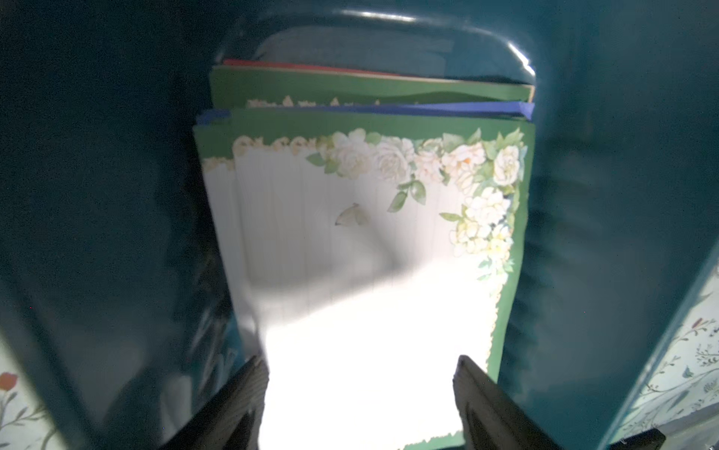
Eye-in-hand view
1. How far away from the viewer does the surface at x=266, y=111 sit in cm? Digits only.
7.1
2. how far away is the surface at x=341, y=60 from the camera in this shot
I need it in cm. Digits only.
8.8
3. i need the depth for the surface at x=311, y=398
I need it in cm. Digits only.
10.6
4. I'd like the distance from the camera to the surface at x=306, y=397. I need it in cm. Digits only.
10.5
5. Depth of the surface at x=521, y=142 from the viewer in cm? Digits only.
9.2
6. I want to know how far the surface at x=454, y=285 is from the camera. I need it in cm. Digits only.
10.7
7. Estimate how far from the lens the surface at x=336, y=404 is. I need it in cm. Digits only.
11.0
